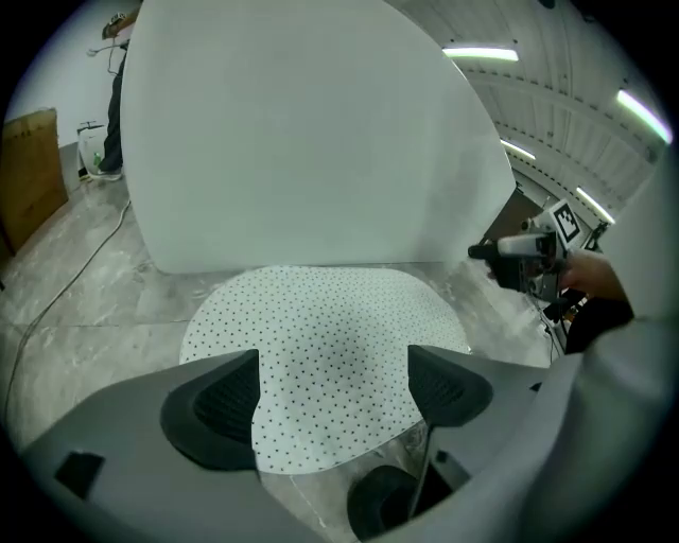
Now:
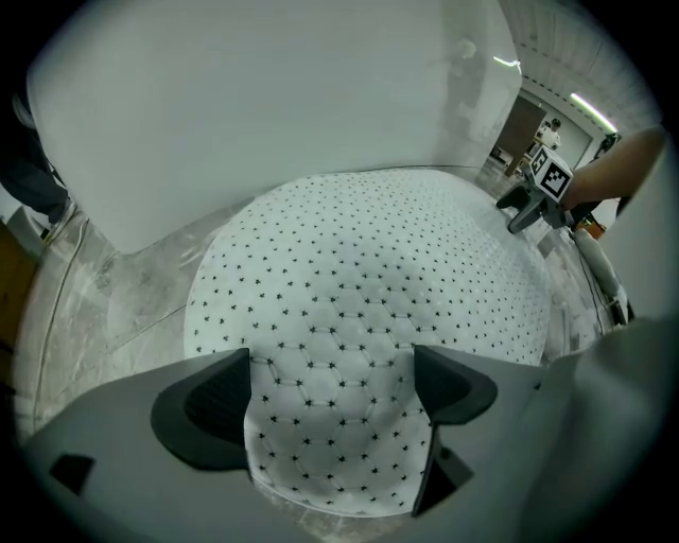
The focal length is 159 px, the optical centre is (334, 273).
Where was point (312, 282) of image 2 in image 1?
[249, 333]
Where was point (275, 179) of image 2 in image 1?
[261, 263]
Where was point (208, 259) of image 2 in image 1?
[208, 301]
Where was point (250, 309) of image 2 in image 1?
[218, 335]
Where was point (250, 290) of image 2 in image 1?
[222, 326]
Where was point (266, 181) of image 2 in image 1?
[255, 263]
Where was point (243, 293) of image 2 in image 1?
[218, 326]
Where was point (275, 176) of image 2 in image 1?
[261, 261]
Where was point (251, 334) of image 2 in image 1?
[214, 346]
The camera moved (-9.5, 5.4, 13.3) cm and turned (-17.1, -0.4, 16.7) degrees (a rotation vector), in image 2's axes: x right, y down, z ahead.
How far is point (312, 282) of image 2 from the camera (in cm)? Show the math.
Match in image 1: (249, 333)
Lens distortion: too large to triangulate
Depth ≈ 12.7 cm
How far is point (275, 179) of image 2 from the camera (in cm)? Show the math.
Match in image 1: (261, 263)
Lens distortion: too large to triangulate
Depth ≈ 19.3 cm
